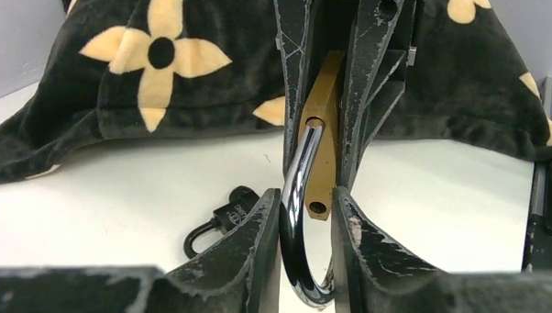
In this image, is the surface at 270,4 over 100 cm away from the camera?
no
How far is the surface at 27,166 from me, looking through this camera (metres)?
around 0.469 m
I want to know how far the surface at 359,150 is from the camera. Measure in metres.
around 0.187 m
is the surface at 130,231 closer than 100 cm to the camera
yes
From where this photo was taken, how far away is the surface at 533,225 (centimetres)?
around 41.9 cm
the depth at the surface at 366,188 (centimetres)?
around 46.2 cm
